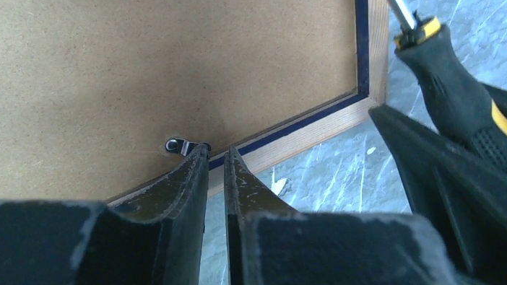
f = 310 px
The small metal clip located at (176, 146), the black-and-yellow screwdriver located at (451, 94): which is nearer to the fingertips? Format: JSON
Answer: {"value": "small metal clip"}
